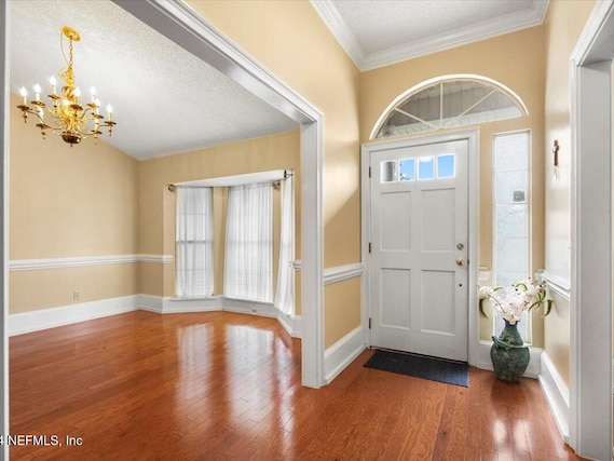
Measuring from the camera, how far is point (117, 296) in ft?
16.9

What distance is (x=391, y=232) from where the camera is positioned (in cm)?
322

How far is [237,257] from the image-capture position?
16.9 feet

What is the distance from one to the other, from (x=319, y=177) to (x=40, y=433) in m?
2.53

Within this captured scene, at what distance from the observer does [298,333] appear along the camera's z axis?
379cm

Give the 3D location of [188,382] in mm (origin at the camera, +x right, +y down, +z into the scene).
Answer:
(-994, 1273, 2605)

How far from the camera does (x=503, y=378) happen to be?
254 centimetres

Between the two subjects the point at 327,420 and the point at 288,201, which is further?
the point at 288,201

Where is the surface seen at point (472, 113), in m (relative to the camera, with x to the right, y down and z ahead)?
(1.56, -1.10, 2.93)

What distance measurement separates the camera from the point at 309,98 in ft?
7.93

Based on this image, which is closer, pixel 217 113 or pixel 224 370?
pixel 224 370

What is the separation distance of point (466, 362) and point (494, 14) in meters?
3.12

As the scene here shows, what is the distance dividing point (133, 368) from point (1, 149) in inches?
105

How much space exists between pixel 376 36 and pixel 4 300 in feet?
10.9

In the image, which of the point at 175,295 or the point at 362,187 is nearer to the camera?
the point at 362,187

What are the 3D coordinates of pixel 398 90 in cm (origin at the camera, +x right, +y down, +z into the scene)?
(94, -144, 318)

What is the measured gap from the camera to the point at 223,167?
15.1 ft

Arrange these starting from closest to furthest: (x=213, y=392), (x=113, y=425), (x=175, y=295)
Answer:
(x=113, y=425) < (x=213, y=392) < (x=175, y=295)

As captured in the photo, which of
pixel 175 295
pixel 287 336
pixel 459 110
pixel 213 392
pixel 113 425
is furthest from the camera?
pixel 175 295

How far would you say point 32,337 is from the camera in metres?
3.87

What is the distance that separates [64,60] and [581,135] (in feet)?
15.0

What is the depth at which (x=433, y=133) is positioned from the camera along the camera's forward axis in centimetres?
302

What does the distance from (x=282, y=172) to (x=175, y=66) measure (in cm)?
169
